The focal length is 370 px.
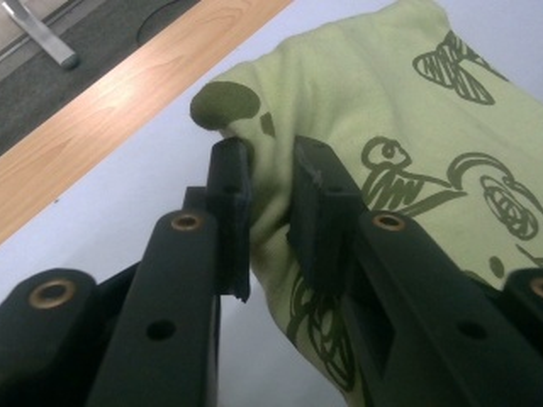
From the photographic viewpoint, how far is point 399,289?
0.062m

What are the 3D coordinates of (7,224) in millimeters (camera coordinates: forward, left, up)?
(291, 222, -18)

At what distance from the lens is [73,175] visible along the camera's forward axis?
30.7cm

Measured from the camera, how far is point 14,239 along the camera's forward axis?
0.857ft

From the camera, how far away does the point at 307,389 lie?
0.687 feet

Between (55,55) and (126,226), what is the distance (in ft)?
4.397

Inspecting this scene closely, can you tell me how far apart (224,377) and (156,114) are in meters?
0.210

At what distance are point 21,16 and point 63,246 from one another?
156.2 cm

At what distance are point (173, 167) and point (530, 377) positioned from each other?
25.9 centimetres

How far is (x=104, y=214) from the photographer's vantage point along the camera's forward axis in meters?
0.265

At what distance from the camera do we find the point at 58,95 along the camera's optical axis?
1232 millimetres

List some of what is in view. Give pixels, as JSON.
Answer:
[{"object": "cloth", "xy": [408, 160]}]

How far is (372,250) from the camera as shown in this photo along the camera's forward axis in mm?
73

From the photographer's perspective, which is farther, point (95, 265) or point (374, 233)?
point (95, 265)

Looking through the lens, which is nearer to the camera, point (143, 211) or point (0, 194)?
point (143, 211)

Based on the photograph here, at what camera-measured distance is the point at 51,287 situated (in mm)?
61

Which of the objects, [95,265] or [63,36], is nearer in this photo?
[95,265]

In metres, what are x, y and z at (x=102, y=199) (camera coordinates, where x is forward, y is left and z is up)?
(0.271, 0.129, 0.003)
